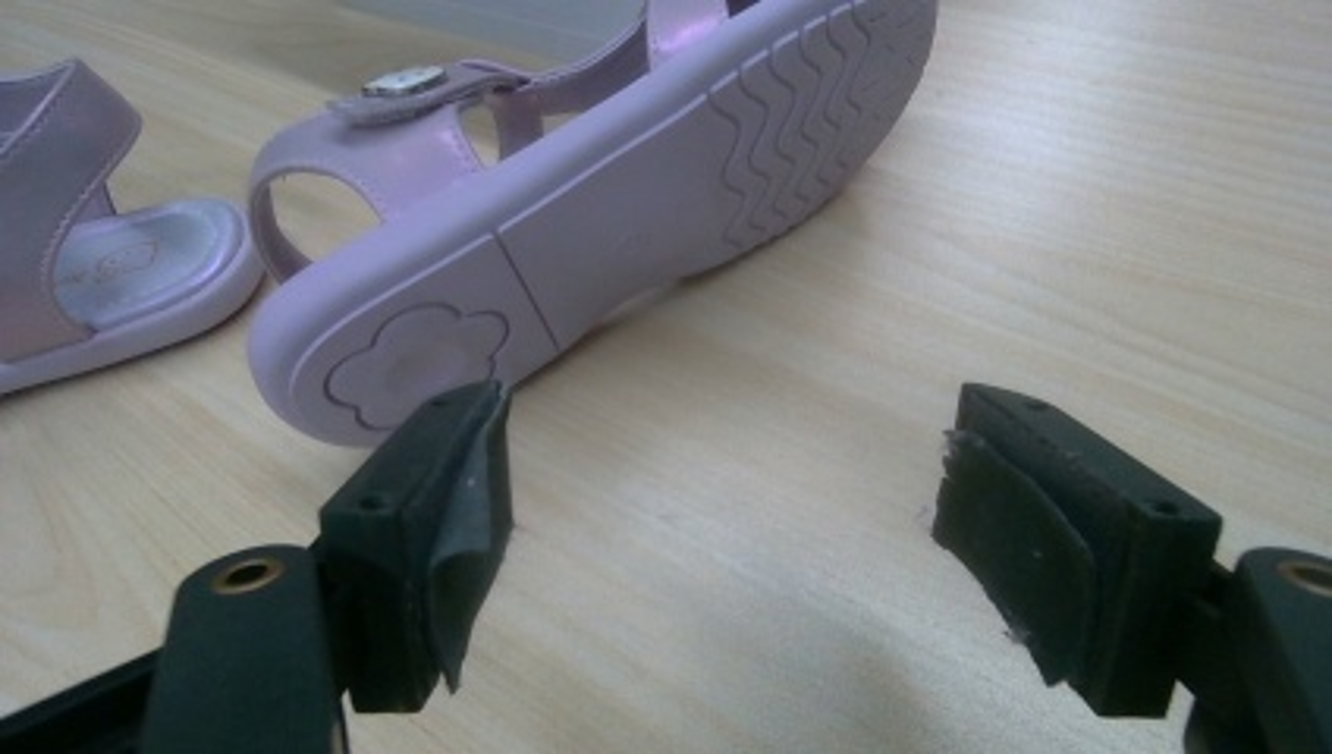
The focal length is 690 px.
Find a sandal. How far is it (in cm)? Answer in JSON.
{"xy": [117, 281], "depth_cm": 18.6}
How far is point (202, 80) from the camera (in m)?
0.28
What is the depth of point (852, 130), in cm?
17.3
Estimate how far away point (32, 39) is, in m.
0.32
